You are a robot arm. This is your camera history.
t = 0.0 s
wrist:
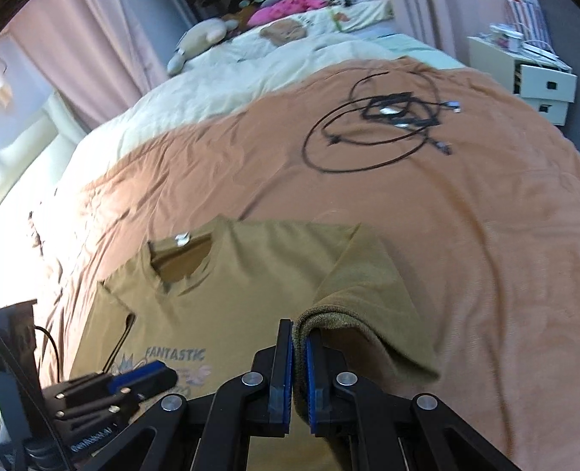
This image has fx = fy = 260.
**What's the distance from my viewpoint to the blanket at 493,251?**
~221 mm

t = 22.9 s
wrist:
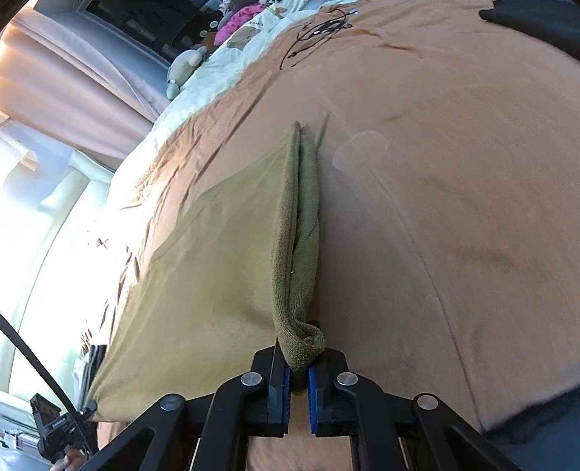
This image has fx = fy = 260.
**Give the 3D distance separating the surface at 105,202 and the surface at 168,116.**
~726 mm

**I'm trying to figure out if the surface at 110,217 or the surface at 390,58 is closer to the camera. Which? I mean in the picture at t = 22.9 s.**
The surface at 390,58

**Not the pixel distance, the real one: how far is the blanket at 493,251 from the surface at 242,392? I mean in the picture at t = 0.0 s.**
~270 mm

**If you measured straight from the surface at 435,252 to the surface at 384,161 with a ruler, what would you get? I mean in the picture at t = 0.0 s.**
~162 mm

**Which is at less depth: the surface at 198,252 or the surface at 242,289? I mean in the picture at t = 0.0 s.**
The surface at 242,289

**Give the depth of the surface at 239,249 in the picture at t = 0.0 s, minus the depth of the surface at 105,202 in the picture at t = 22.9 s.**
-1069 mm

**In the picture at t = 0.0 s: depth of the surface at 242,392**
~71 mm

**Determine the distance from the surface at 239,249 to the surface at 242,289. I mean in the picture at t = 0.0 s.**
~63 mm

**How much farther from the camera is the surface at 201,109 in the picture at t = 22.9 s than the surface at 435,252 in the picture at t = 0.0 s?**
705 mm

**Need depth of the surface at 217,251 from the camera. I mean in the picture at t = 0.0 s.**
~371 mm

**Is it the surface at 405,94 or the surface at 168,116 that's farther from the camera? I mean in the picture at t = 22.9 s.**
The surface at 168,116

